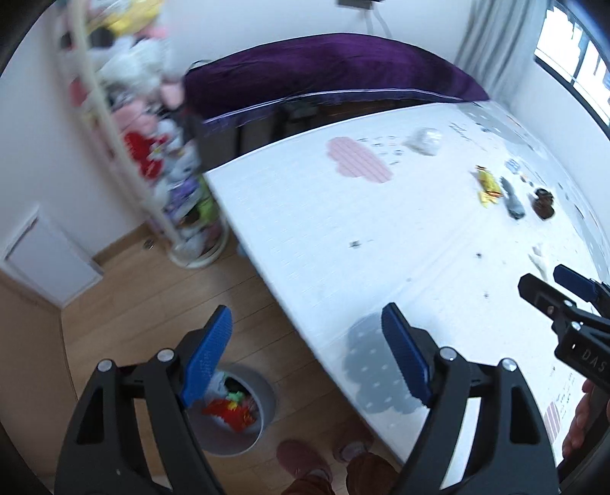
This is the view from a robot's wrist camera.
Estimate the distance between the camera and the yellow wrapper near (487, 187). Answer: 41.8 cm
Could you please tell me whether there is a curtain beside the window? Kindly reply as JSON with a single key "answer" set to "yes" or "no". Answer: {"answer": "yes"}
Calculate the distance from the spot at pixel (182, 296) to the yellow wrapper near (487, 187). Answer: 103.0 cm
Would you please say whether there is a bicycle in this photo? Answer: No, there is no bicycle in view.
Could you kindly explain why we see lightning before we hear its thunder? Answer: We see lightning first because light travels much faster than sound.
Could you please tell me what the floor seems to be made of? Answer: The floor seems to be made of wood or a wood-look laminate.
